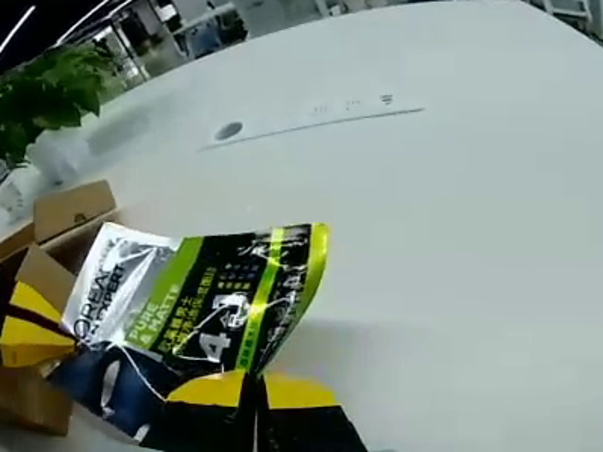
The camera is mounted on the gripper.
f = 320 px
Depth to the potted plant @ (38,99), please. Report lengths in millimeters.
440 mm
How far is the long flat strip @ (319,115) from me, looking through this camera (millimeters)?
368 mm
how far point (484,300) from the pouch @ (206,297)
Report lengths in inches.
6.2 in
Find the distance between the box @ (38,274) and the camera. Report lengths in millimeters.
206 mm
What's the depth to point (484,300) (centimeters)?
16.6 cm
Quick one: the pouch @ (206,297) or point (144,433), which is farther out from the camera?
the pouch @ (206,297)
